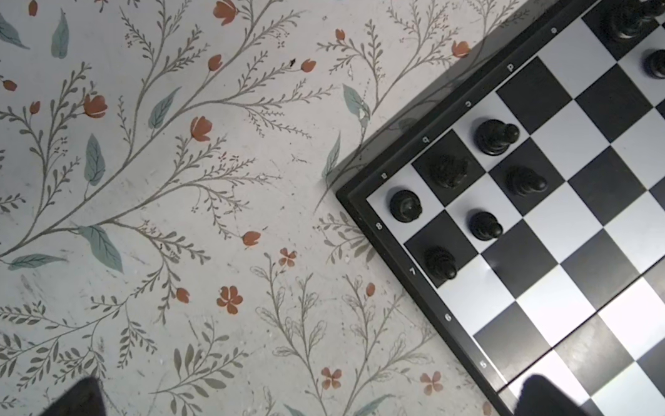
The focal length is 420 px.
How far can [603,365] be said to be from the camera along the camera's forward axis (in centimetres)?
25.9

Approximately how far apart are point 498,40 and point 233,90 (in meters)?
0.17

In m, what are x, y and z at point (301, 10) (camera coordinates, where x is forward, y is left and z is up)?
(0.262, 0.021, 0.120)

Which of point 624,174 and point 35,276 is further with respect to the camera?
point 35,276

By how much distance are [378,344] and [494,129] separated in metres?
0.14

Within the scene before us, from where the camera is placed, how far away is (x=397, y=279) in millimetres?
259

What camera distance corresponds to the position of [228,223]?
27.2 cm

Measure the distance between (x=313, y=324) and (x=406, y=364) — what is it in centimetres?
6.2

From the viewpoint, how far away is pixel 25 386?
28.2 centimetres

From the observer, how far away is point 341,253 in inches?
10.70

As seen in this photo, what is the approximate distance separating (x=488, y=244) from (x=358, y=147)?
94 mm

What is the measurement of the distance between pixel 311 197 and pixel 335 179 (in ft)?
0.06

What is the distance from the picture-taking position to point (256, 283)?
0.27m

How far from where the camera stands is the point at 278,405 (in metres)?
0.28

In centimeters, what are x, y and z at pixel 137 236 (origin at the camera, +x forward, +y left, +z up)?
(27.4, 12.9, -1.6)

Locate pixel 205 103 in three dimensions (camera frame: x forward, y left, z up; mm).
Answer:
(267, 84, 65)

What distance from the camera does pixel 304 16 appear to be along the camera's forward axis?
0.26 meters

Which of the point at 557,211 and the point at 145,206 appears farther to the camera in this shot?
the point at 145,206

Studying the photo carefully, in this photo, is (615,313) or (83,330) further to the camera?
(83,330)

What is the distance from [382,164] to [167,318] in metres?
0.17

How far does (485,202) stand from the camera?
0.829ft
